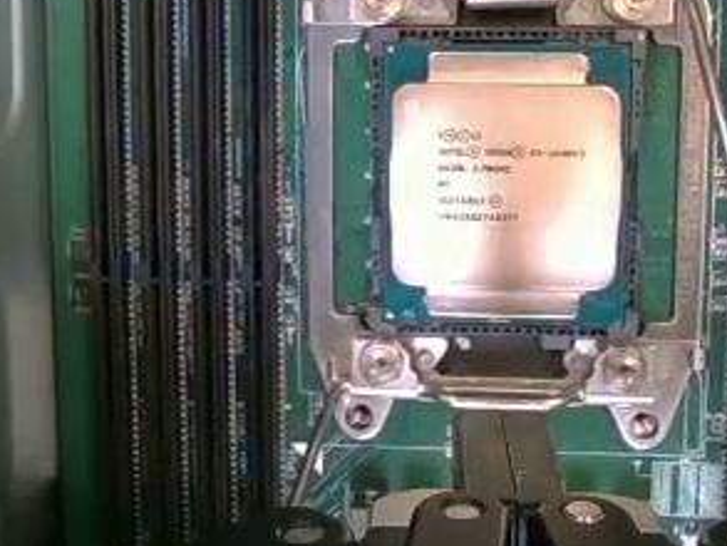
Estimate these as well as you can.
Tell me by how much the surface at (162, 519) is farther from the camera than the cpu located at (504, 172).
(A) 3.2 cm
(B) 2.1 cm
=> A
Guess how far the socket located at (338, 187) is from the lens.
(A) 12.4 cm
(B) 5.1 cm
(C) 19.3 cm
(D) 7.9 cm
=> C
Let me know the depth of the surface at (428, 470).
(A) 42.7 cm
(B) 29.5 cm
(C) 20.4 cm
(D) 61.9 cm
=> C
Tell me the distance from the viewpoint to the surface at (579, 117).
(A) 42.7 cm
(B) 27.5 cm
(C) 17.8 cm
=> C
Say the depth of the surface at (509, 170).
(A) 18.1 cm
(B) 29.0 cm
=> A
